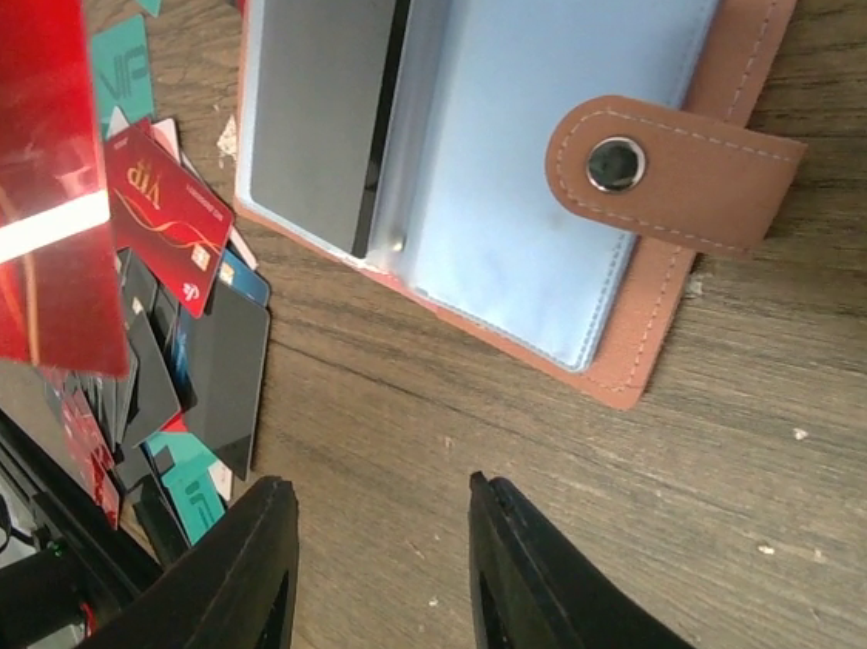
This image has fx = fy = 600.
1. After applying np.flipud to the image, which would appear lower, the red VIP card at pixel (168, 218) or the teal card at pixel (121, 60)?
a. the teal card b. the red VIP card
a
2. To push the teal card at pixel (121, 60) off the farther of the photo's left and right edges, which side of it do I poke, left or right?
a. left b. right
a
